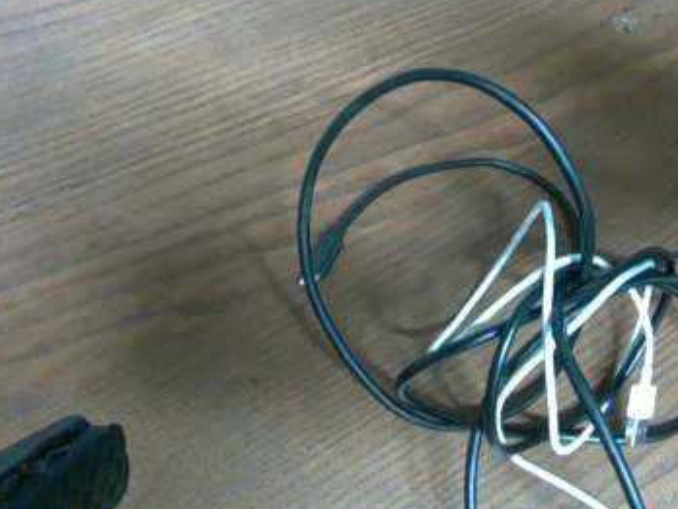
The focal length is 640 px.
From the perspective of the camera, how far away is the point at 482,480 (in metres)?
0.270

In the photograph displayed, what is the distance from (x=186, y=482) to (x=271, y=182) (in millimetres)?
143

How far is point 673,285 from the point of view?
27.7 cm

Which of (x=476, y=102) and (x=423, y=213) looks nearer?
(x=423, y=213)

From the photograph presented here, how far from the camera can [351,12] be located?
37.0 centimetres

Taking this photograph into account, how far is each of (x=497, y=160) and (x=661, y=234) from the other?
0.316 feet

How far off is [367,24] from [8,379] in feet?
0.839

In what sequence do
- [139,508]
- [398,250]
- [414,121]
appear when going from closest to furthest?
[139,508] → [398,250] → [414,121]

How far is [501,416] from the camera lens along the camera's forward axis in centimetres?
27.7

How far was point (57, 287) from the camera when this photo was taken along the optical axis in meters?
0.299

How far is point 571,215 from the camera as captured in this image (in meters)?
0.319

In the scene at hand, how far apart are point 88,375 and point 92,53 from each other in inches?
6.84

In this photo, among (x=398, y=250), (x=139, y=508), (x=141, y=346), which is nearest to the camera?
(x=139, y=508)

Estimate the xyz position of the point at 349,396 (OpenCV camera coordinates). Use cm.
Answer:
(0.6, 6.2, 28.3)

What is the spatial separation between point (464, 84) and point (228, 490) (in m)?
0.240

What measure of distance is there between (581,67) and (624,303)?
0.490 feet

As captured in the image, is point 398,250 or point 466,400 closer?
point 466,400

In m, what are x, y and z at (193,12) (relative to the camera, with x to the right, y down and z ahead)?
(-0.081, -0.137, 0.365)

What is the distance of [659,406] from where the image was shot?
0.932 feet

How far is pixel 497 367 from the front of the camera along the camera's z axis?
0.259 meters

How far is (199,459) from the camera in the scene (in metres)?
0.272

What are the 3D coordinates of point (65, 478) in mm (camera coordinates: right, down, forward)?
(-33, 27, 83)
